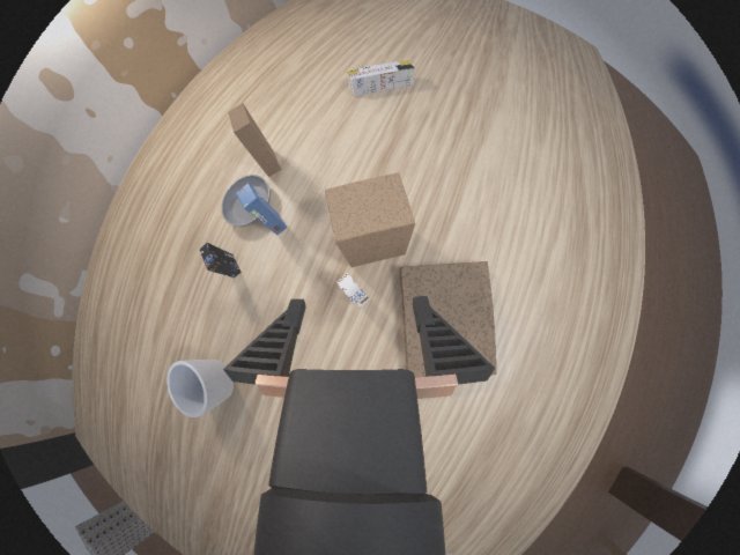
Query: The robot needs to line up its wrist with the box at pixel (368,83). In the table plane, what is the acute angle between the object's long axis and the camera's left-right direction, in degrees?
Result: 18
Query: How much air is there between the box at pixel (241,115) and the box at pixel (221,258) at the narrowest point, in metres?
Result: 0.116
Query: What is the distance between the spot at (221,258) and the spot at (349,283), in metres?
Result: 0.158
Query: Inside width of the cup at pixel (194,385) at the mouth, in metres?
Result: 0.058
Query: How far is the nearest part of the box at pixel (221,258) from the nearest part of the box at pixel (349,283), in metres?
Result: 0.136
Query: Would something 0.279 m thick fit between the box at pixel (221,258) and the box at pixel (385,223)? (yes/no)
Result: No.
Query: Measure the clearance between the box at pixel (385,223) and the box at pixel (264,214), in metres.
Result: 0.070
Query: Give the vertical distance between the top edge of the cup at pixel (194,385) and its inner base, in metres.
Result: 0.062
